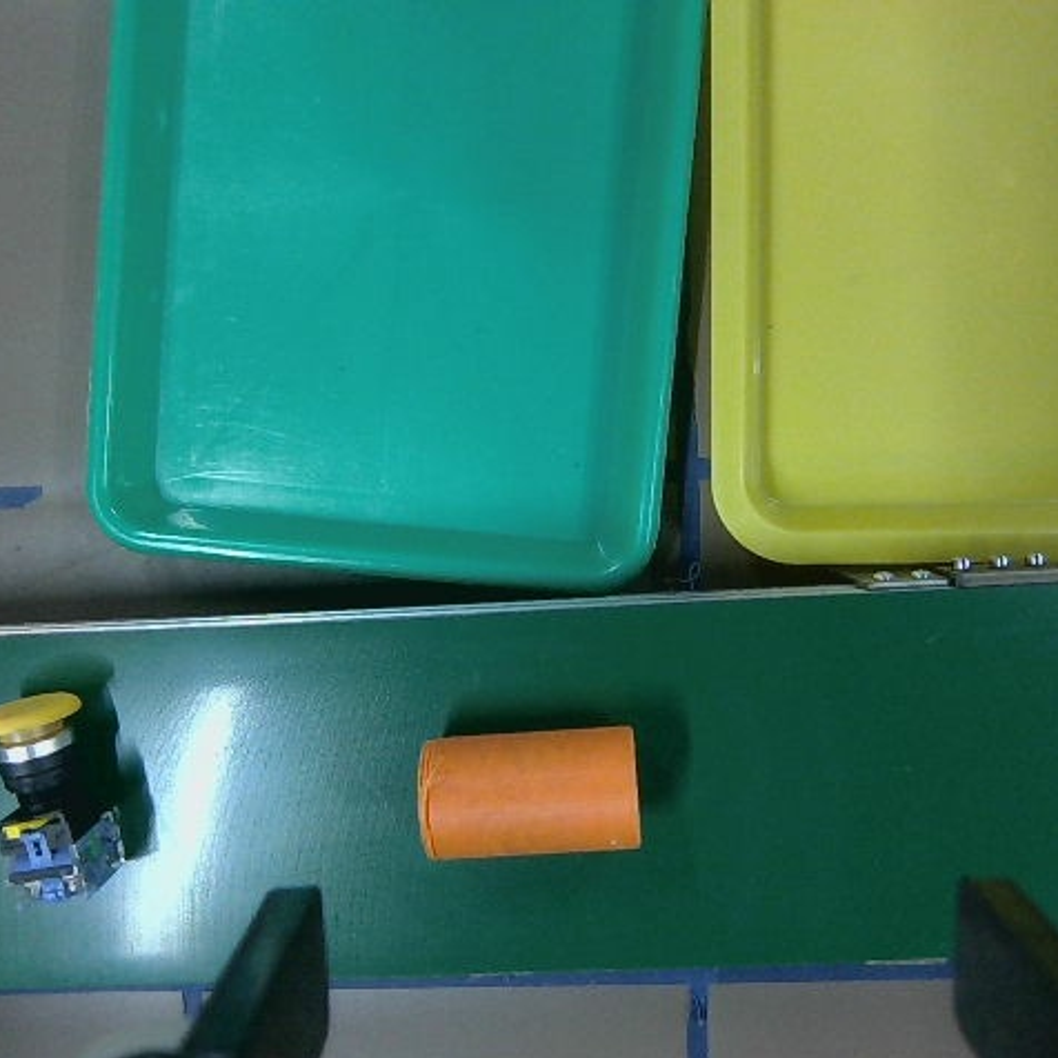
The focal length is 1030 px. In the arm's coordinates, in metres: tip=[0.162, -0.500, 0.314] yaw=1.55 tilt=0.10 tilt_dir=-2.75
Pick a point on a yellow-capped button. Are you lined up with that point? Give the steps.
Yellow-capped button: pixel (34, 716)
Where the gripper would land: (615, 668)
Offset right in the image ≈ -0.224 m
Offset up in the image ≈ -0.013 m
Image right, in the arm's axes = (cos(yaw), sin(yaw)) = (cos(1.55), sin(1.55)) = (0.021, 1.000)
Image up, in the arm's axes = (-sin(yaw), cos(yaw)) = (-1.000, 0.021)
Move = offset right · image right + offset up · image up = -0.224 · (0.021, 1.000) + (-0.013) · (-1.000, 0.021) = (0.008, -0.224) m
Goal = tip + move = (0.162, -0.500) + (0.008, -0.224) = (0.170, -0.724) m
Distance to move = √(0.008² + (-0.224)²) = 0.224 m
Lined up (within 0.02 m)? 0.224 ≥ 0.02, so no
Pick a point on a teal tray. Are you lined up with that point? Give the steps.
Teal tray: pixel (396, 221)
Where the gripper would land: (615, 668)
Offset right in the image ≈ -0.092 m
Offset up in the image ≈ 0.194 m
Image right, in the arm's axes = (cos(yaw), sin(yaw)) = (cos(1.55), sin(1.55)) = (0.021, 1.000)
Image up, in the arm's axes = (-sin(yaw), cos(yaw)) = (-1.000, 0.021)
Move = offset right · image right + offset up · image up = -0.092 · (0.021, 1.000) + 0.194 · (-1.000, 0.021) = (-0.196, -0.088) m
Goal = tip + move = (0.162, -0.500) + (-0.196, -0.088) = (-0.034, -0.588) m
Distance to move = √((-0.196)² + (-0.088)²) = 0.215 m
Lined up (within 0.02 m)? 0.215 ≥ 0.02, so no
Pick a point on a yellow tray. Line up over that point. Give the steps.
Yellow tray: pixel (983, 232)
Where the gripper would land: (615, 668)
Offset right in the image ≈ 0.166 m
Offset up in the image ≈ 0.180 m
Image right, in the arm's axes = (cos(yaw), sin(yaw)) = (cos(1.55), sin(1.55)) = (0.021, 1.000)
Image up, in the arm's axes = (-sin(yaw), cos(yaw)) = (-1.000, 0.021)
Move = offset right · image right + offset up · image up = 0.166 · (0.021, 1.000) + 0.180 · (-1.000, 0.021) = (-0.177, 0.170) m
Goal = tip + move = (0.162, -0.500) + (-0.177, 0.170) = (-0.015, -0.330) m
Distance to move = √((-0.177)² + 0.170²) = 0.245 m
Lined up before moving (within 0.02 m)? 0.245 ≥ 0.02, so no
